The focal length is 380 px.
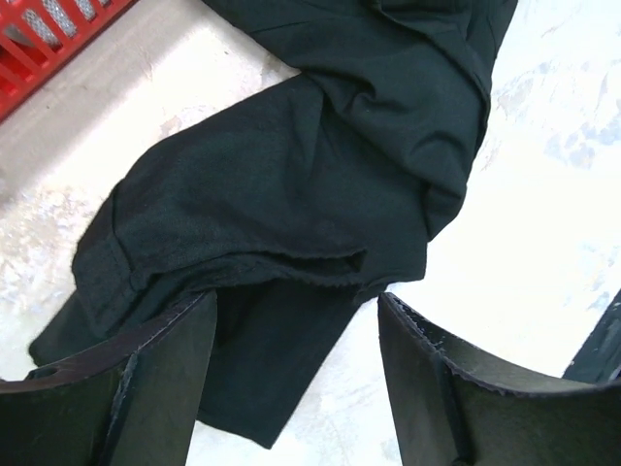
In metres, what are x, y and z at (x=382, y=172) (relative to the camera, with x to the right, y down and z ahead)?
(0.047, -0.045, 0.270)

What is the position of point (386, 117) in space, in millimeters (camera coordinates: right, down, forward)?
(44, -75, 239)

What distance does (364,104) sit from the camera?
0.244 m

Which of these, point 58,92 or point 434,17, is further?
point 58,92

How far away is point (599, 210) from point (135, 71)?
385 millimetres

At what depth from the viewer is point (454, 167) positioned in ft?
0.793

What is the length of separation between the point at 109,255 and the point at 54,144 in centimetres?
17.1

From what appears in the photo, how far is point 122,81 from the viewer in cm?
28.5

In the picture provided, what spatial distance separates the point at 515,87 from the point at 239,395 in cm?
32.6

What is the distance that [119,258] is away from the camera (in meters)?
0.158

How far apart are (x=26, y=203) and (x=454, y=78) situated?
307 millimetres

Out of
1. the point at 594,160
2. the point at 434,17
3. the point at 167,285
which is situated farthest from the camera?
the point at 594,160

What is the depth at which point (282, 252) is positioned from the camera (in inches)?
6.73

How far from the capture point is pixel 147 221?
0.158 m

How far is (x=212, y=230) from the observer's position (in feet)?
0.525

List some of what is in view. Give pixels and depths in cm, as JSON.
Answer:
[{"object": "garment", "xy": [292, 175], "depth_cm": 22.7}, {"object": "red basket", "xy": [49, 29], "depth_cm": 24.8}]

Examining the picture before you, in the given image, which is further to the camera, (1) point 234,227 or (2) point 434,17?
(2) point 434,17

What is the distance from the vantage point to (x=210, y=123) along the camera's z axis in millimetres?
198
